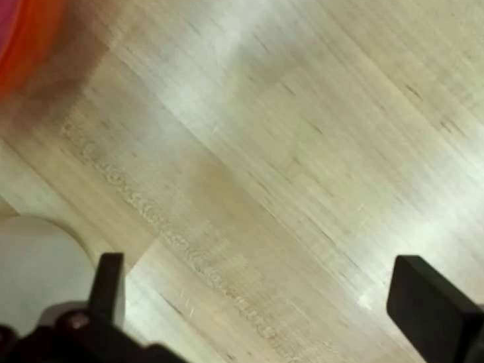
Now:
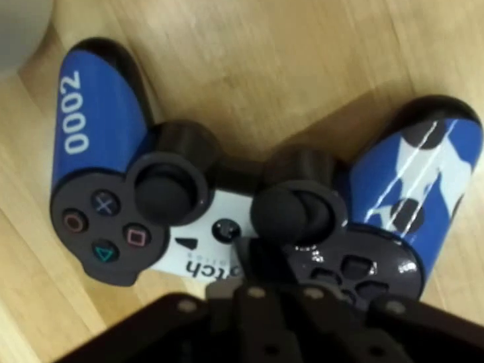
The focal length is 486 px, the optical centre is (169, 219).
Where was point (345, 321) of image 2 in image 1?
on the gripper
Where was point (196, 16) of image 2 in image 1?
[193, 260]
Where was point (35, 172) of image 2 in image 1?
out of view
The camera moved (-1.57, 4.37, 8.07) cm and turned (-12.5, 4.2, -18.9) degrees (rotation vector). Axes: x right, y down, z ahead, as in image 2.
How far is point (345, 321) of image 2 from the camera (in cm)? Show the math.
In image 1: it moves with the camera, so can't triangulate
Depth by eye: about 11.2 cm
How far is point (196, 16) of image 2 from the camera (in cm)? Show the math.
In image 1: (193, 260)
Lens distortion: small
Corrected for the turn = (193, 260) rotated by (12.5, -4.2, 18.9) degrees = (161, 155)
Parallax in y = 155 - 16 = 139 px
Pixels from centre = 155 - 219 = -64 px
Depth = (focal length * move down - pixels from centre * move ahead) / parallax = (486 * 4.37 - (-64) * 8.07) / 139 = (2123.82 - (-516.48)) / 139 = 2640.3 / 139 = 19.0 cm
